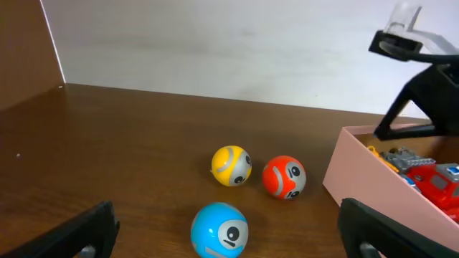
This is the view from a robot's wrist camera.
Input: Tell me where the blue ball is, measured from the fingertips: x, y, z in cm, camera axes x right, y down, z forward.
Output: (-0.9, 6.0, 12.3)
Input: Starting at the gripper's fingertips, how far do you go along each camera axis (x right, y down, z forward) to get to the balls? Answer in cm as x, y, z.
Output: (-0.1, 7.5, 12.1)
